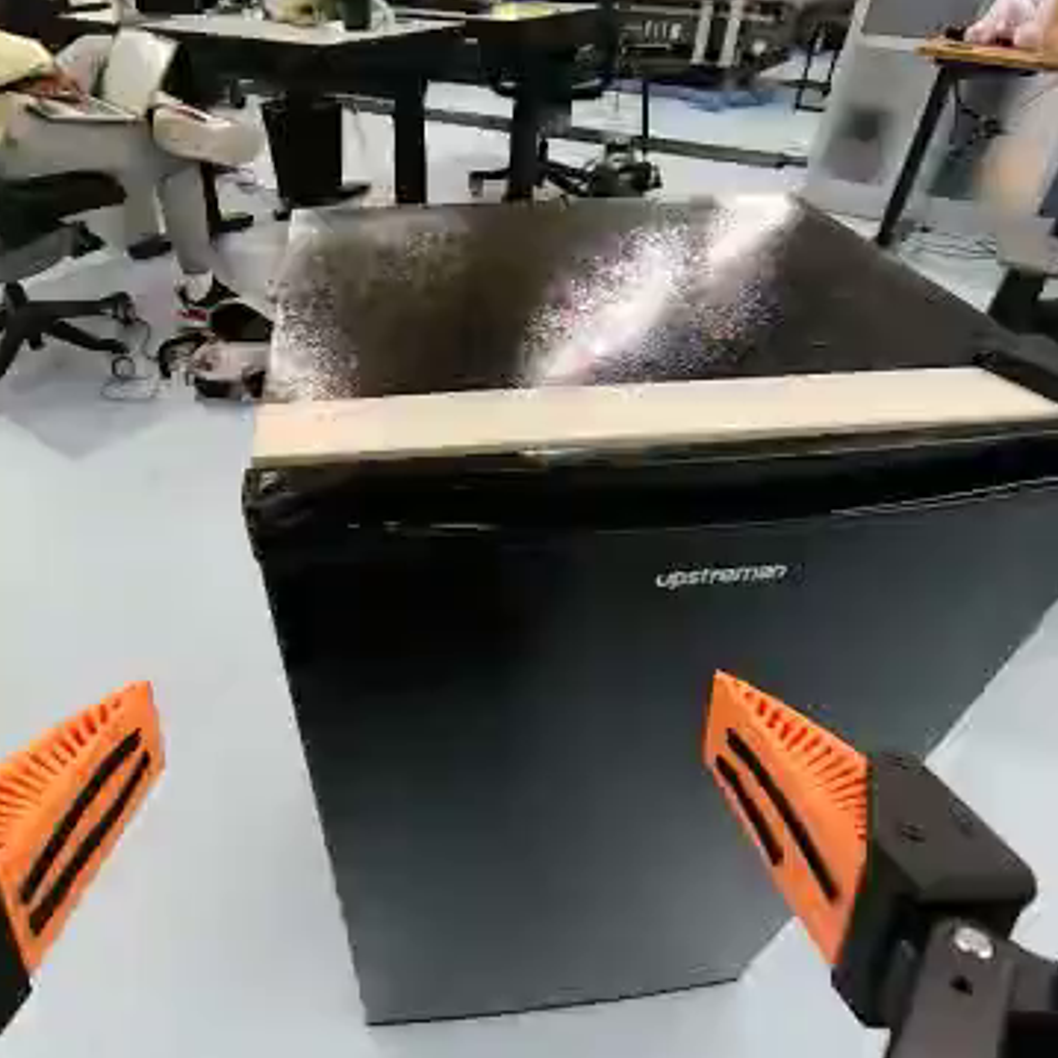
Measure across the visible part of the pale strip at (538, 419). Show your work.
Actual size ≈ 42.2 cm
Edges: (253, 434), (1036, 394)
Size in the image = sqrt((1036 - 253)^2 + (434 - 394)^2) = 784 px
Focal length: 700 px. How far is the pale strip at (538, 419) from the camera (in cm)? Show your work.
Distance = focal length * actual size / size in the image = 700 * 42.2 / 784 = 37.7 cm
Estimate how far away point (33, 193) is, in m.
1.63
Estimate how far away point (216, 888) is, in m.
0.96
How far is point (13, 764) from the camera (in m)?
0.14
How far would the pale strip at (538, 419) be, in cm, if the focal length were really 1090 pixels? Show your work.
Distance = focal length * actual size / size in the image = 1090 * 42.2 / 784 = 58.7 cm
